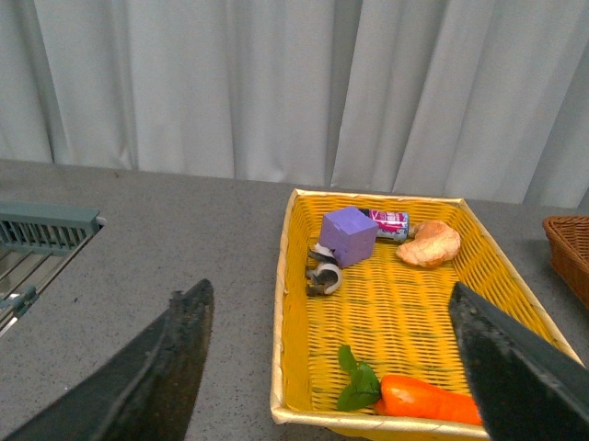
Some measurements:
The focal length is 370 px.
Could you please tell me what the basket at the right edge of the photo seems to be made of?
It seems to be made of woven wicker or a similar material.
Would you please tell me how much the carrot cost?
Sorry, the photo can't show that.
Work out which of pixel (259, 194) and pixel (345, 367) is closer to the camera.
Pixel (345, 367)
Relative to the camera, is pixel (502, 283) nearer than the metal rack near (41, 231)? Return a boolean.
True
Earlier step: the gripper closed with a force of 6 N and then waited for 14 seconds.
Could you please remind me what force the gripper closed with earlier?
It was 6 N.
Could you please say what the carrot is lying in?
The yellow bin.
